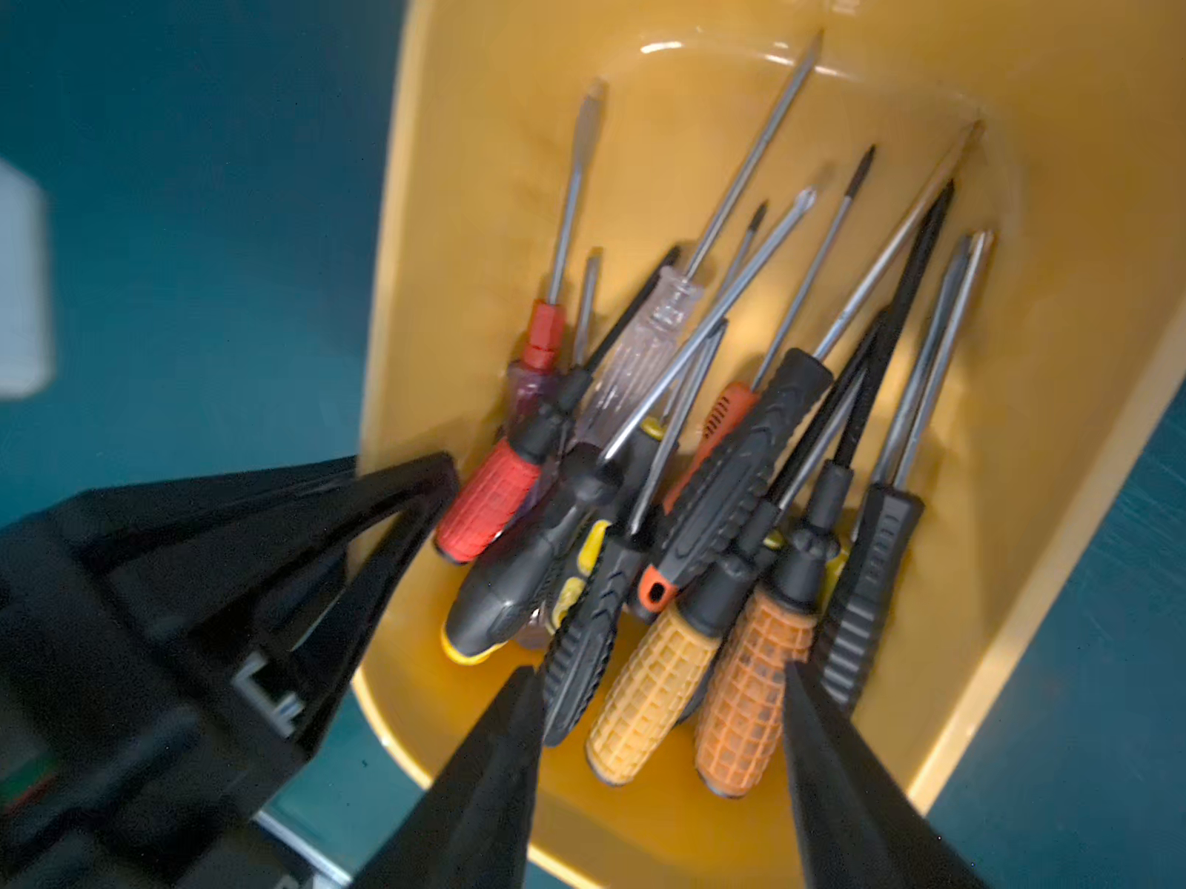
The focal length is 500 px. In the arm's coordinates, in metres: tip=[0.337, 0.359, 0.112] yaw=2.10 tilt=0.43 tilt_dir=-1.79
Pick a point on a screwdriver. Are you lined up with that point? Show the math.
Screwdriver: at (851, 634)
Spot straight below the gripper: (709, 585)
Gap right in the picture ≈ 0.040 m
Gap up in the picture ≈ -0.009 m
Picture right, in the arm's axes = (cos(yaw), sin(yaw)) = (cos(2.10), sin(2.10)) = (-0.505, 0.863)
Picture up, in the arm's axes = (-sin(yaw), cos(yaw)) = (-0.863, -0.505)
Move = gap right · picture right + gap up · picture up = 0.040 · (-0.505, 0.863) + (-0.009) · (-0.863, -0.505) = (-0.012, 0.039) m
Target = tip + move = (0.337, 0.359) + (-0.012, 0.039) = (0.325, 0.398) m
Distance to move = √((-0.012)² + 0.039²) = 0.041 m
Lined up (within 0.02 m)? 0.041 ≥ 0.02, so no
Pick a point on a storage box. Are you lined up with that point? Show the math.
Storage box: at (1038, 449)
Spot straight below the gripper: (709, 585)
Gap right in the picture ≈ 0.072 m
Gap up in the picture ≈ 0.045 m
Picture right, in the arm's axes = (cos(yaw), sin(yaw)) = (cos(2.10), sin(2.10)) = (-0.505, 0.863)
Picture up, in the arm's axes = (-sin(yaw), cos(yaw)) = (-0.863, -0.505)
Move = gap right · picture right + gap up · picture up = 0.072 · (-0.505, 0.863) + 0.045 · (-0.863, -0.505) = (-0.075, 0.039) m
Target = tip + move = (0.337, 0.359) + (-0.075, 0.039) = (0.262, 0.398) m
Distance to move = √((-0.075)² + 0.039²) = 0.085 m
Lined up (within 0.02 m)? 0.085 ≥ 0.02, so no
